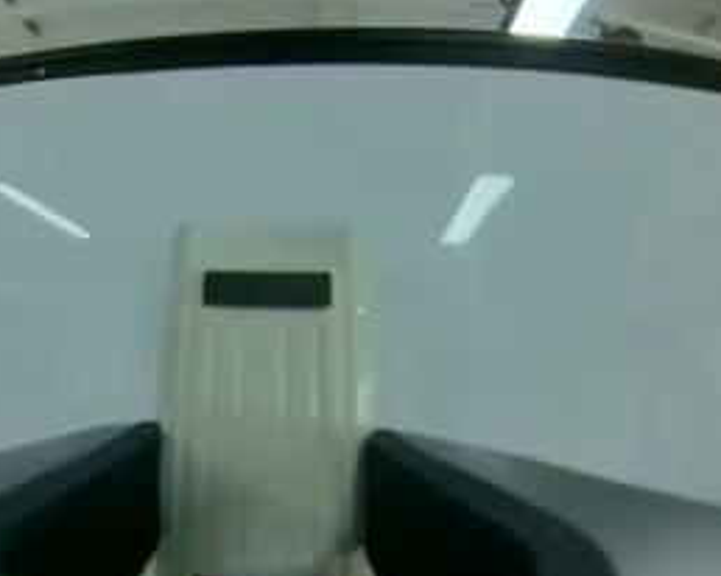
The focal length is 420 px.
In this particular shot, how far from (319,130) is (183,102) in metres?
0.054

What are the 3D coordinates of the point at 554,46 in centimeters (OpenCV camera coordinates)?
(8.5, -9.5, 15.6)

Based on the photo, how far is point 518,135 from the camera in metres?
0.149

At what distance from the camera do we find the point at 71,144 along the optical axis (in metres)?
0.131

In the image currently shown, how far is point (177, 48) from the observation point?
0.454ft

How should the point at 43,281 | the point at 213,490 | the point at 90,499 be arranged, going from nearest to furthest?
the point at 90,499 → the point at 213,490 → the point at 43,281

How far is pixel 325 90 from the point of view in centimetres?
14.3

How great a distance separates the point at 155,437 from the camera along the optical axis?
92 mm

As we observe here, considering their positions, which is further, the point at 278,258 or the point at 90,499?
the point at 278,258

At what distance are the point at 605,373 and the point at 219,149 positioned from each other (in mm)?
155

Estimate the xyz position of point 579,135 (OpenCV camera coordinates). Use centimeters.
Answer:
(8.6, -5.4, 15.2)

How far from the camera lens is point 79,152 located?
5.16 inches

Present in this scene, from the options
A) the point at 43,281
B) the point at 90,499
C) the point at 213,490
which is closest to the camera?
the point at 90,499

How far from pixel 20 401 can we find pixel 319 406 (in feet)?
0.375

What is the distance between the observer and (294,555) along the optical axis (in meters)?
0.095

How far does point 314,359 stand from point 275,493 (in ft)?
0.109

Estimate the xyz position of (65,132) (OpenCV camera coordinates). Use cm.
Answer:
(-11.5, -5.9, 13.1)

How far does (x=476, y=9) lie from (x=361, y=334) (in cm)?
187.7

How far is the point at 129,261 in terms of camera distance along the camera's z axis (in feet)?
0.430

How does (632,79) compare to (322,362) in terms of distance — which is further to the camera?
(632,79)

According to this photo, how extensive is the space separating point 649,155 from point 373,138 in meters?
0.113

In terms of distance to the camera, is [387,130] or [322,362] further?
[387,130]

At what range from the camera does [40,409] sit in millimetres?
124
